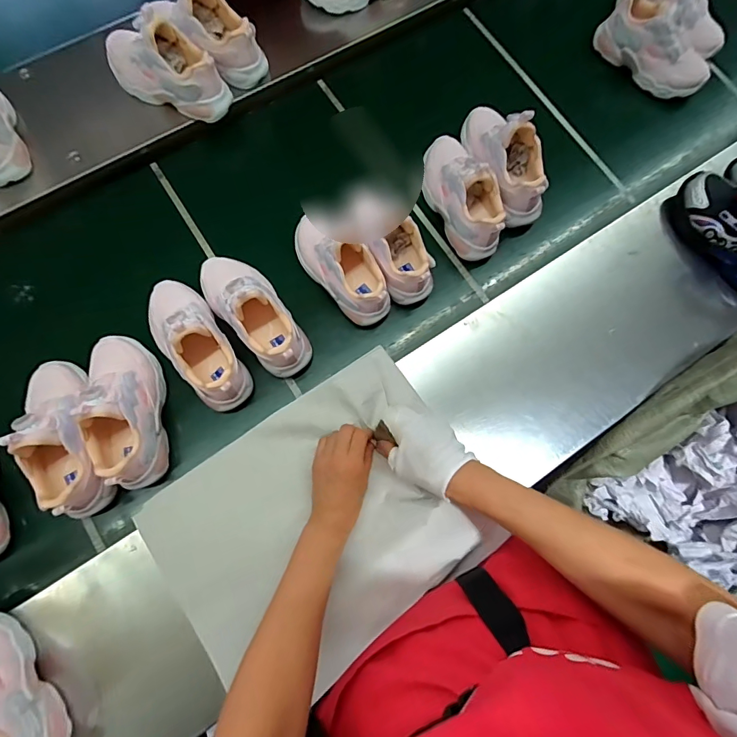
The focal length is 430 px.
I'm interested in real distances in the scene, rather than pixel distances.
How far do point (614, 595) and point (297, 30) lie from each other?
102.9cm

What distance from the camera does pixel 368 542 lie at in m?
0.509

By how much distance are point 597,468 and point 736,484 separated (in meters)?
0.252

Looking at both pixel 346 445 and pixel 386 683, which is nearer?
pixel 386 683

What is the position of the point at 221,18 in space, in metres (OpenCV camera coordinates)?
(-0.221, -0.526, 0.641)

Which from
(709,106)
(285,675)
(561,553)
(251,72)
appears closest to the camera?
(285,675)

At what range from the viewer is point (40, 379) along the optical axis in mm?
546

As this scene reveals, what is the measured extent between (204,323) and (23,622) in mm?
409

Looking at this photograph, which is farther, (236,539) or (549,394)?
(549,394)

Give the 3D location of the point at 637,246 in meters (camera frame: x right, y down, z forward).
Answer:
(0.415, -0.188, 0.657)

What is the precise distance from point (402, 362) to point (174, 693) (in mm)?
482

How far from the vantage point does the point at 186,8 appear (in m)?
0.599

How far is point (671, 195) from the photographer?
663mm

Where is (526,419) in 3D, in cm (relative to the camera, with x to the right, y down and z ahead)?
(22.0, 7.1, 59.3)

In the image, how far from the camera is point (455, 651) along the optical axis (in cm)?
35.8

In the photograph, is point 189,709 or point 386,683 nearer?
point 386,683

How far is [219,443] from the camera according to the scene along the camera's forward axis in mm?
611

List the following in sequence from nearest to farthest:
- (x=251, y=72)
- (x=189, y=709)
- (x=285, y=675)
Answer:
(x=285, y=675) < (x=189, y=709) < (x=251, y=72)

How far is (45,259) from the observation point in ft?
2.060

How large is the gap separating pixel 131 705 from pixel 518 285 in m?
0.728

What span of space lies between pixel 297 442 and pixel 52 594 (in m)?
0.340

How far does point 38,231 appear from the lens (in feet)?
2.026

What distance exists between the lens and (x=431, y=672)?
1.158 feet
